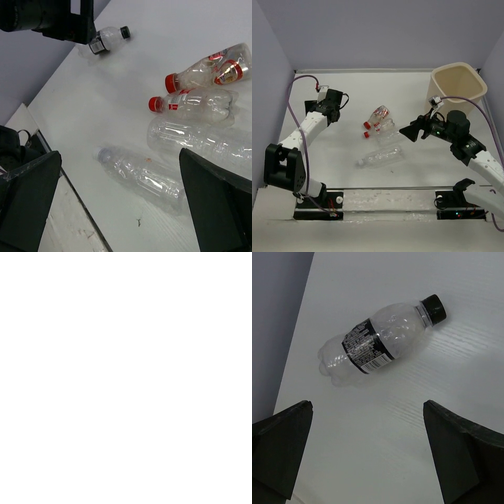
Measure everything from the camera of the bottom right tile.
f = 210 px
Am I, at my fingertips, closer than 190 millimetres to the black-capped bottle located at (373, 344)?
yep
